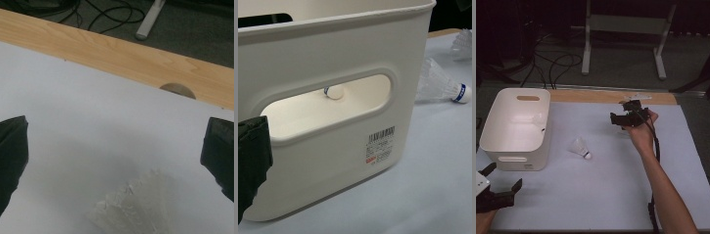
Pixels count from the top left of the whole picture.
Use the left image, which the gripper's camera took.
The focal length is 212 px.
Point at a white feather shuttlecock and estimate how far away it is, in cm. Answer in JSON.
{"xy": [140, 205], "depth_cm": 18.6}
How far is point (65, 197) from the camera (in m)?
0.19
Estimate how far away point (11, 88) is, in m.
0.26
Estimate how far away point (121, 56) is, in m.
0.32
